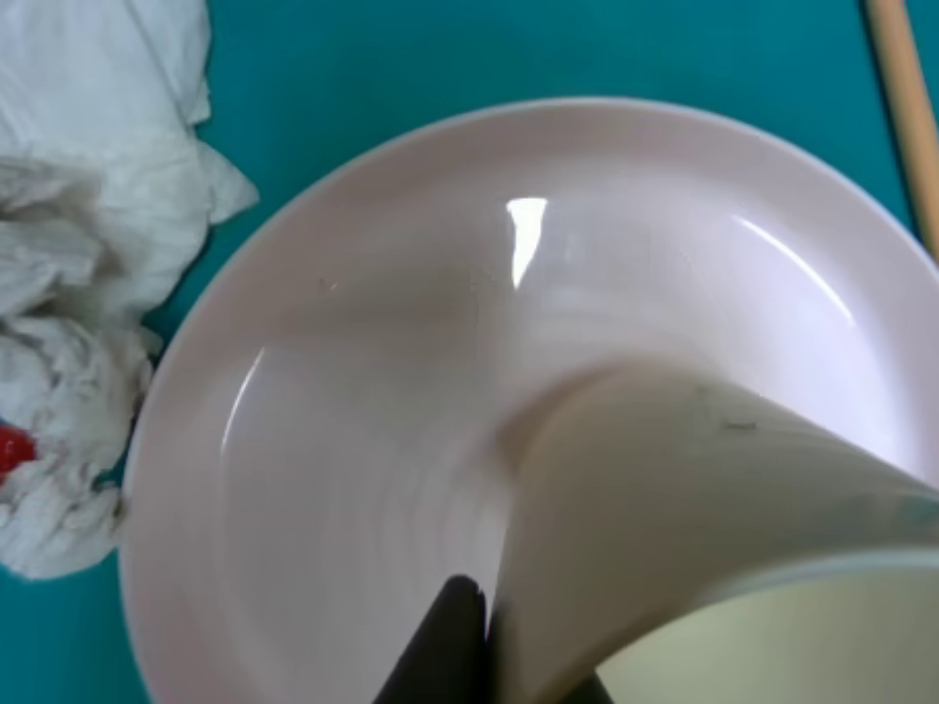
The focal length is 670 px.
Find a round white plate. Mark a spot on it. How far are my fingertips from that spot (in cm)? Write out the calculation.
Where the fingertips would meet: at (490, 610), depth ≈ 9.5 cm
Round white plate: at (558, 238), depth ≈ 14.3 cm
Ahead = object depth - fingertip depth = 14.3 - 9.5 = 4.8 cm
Right of the fingertips ≈ 1.4 cm
Down from the fingertips ≈ -6.2 cm
Total distance = √(ahead² + right² + down²) = √(4.8² + 1.4² + (-6.2)²) = 8.0 cm
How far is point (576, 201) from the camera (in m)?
0.14
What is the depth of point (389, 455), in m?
0.15
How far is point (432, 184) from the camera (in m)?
0.13
